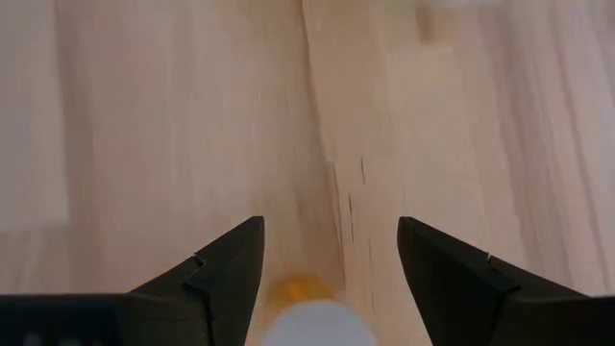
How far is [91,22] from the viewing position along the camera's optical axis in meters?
0.17

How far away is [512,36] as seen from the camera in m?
0.20

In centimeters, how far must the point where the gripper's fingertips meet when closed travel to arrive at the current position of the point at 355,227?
6.7

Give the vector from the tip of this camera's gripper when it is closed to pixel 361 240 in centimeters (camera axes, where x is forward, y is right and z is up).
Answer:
(6.4, 2.1, -1.8)

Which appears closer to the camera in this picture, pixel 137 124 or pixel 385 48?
pixel 137 124

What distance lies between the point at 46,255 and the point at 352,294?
0.16 m

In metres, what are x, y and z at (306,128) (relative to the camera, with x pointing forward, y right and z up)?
(0.176, 0.000, 0.026)

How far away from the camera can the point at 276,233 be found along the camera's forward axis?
0.551 ft

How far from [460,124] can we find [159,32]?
183mm

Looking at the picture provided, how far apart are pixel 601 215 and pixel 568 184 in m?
0.03

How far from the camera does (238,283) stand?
7.7cm

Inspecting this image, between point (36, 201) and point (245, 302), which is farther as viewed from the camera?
point (36, 201)

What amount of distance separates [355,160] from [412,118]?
4.4 cm

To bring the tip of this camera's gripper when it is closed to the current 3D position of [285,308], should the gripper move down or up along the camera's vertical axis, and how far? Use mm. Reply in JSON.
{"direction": "down", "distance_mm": 52}

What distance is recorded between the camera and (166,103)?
0.17 m

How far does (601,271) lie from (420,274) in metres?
0.18

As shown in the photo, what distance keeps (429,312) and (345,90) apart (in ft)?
0.43

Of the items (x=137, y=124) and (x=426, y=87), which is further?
(x=426, y=87)

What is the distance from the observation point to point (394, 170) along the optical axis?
179 millimetres

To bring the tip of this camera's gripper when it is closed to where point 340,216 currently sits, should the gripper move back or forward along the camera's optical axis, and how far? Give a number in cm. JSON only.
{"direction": "forward", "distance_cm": 6.4}

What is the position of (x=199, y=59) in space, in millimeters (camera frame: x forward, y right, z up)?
(174, -59, 65)

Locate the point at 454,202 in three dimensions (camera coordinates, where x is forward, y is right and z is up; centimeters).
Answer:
(18.1, 8.7, -1.6)

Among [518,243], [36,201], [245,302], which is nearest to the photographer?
[245,302]

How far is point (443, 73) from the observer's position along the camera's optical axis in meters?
0.19

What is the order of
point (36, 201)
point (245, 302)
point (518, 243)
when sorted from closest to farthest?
point (245, 302)
point (36, 201)
point (518, 243)

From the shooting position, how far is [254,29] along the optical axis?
0.18 meters

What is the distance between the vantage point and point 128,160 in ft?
0.54
